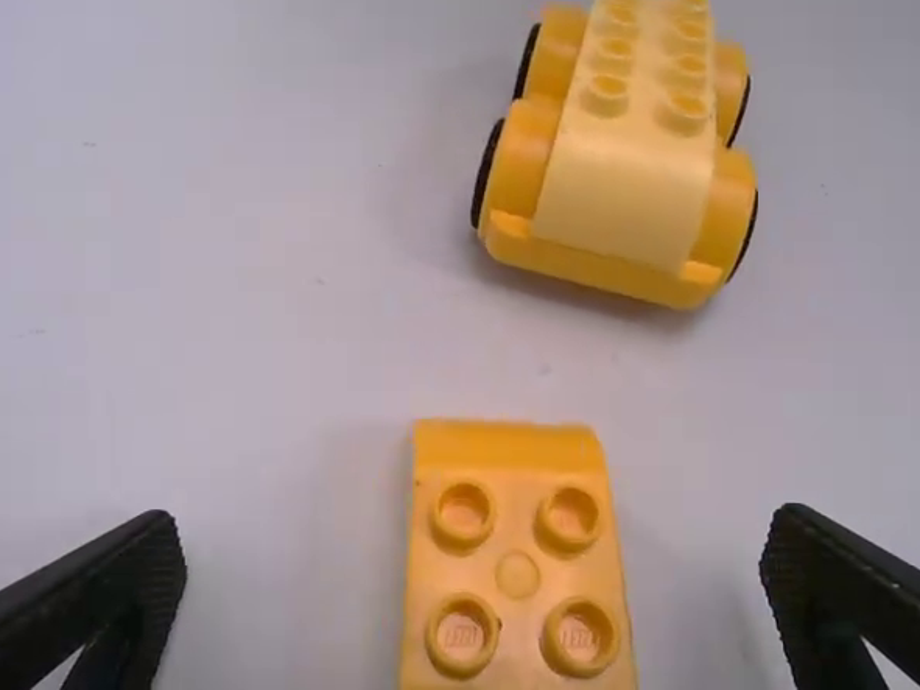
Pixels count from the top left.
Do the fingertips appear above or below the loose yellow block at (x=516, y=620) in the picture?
In the picture, the fingertips are above the loose yellow block at (x=516, y=620).

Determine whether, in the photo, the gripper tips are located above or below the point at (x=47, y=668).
In the photo, the gripper tips are above the point at (x=47, y=668).

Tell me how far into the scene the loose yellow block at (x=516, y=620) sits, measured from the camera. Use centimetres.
Maybe 8.2cm.

